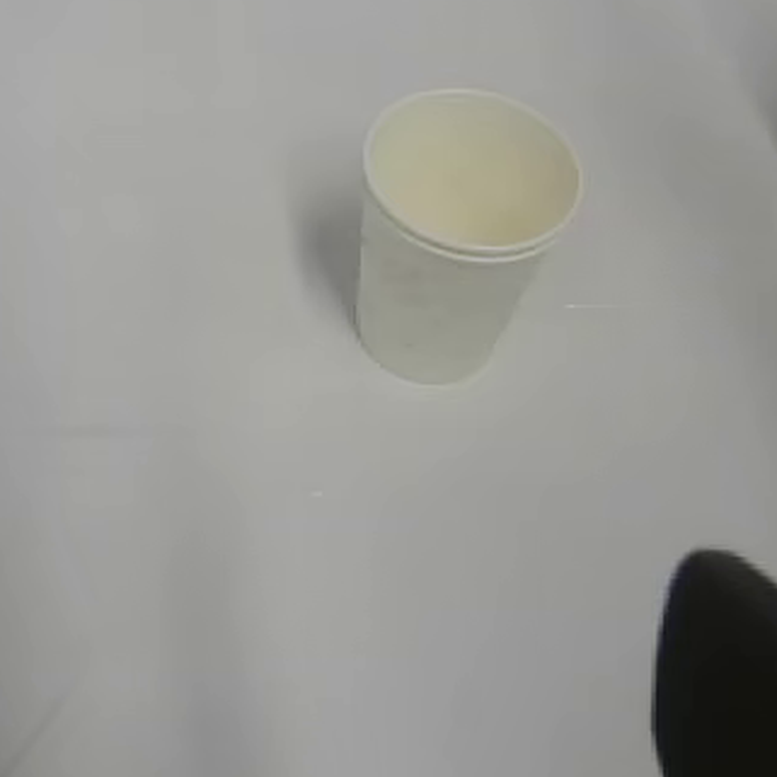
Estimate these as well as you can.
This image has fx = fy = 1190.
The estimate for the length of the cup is 10.1 cm.
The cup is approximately 6.0 cm in width.
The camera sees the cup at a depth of 41.0 cm.
